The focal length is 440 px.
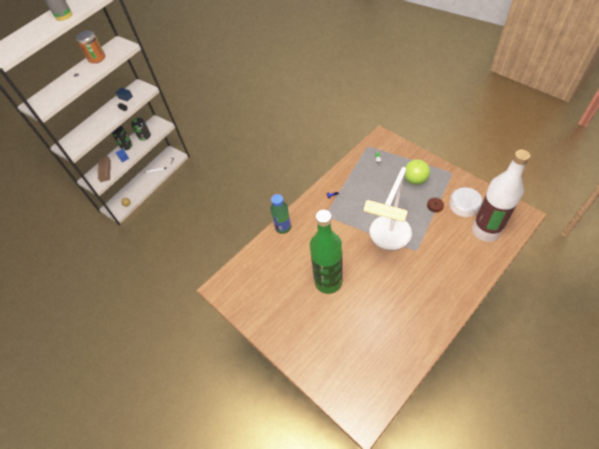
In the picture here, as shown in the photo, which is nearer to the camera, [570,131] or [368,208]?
[368,208]

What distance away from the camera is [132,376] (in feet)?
6.033

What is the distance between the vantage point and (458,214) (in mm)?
1235

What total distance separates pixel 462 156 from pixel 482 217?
1.332m

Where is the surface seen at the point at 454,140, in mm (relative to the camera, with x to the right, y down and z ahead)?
(859, -464, 2420)

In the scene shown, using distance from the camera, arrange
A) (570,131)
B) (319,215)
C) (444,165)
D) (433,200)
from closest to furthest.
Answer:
1. (319,215)
2. (433,200)
3. (444,165)
4. (570,131)

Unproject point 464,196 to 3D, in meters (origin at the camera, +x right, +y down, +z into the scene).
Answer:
(0.466, -0.078, 1.232)

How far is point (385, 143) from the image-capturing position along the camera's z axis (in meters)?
1.420

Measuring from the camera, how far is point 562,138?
2358mm

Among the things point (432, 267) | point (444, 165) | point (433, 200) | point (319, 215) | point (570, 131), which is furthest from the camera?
point (570, 131)

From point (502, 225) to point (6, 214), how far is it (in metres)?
2.499

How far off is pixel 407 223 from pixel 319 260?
13.84 inches

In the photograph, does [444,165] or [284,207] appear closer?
[284,207]

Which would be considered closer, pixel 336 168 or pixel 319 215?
pixel 319 215

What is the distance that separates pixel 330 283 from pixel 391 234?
241 millimetres

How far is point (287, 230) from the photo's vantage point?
1252 mm

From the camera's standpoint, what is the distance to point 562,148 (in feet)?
7.619

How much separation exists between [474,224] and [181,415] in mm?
1329

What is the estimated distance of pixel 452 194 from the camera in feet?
4.082

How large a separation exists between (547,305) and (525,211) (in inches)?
33.11

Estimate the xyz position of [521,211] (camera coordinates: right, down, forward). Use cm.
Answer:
(62.5, -3.6, 122.8)

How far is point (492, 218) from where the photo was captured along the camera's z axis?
110.2 centimetres

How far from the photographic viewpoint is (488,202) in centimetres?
108.2
